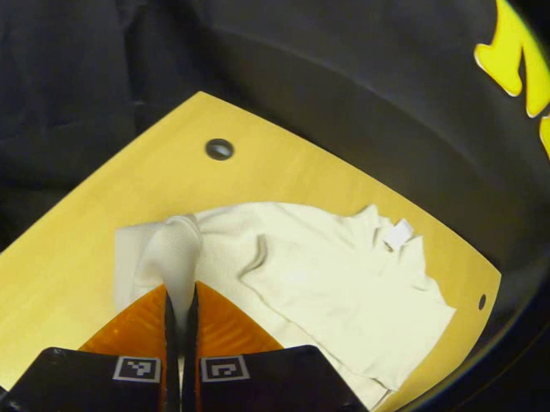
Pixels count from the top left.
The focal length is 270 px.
[INFO] the surface at x=160, y=160 depth estimate: 0.403 m
[INFO] the surface at x=6, y=251 depth from viewpoint: 0.229 m
[INFO] lens-to-surface at x=288, y=289 distance: 0.345 m
[INFO] the surface at x=345, y=15 depth: 0.287 m
[INFO] range the surface at x=160, y=160 to the surface at x=393, y=268: 0.456 m
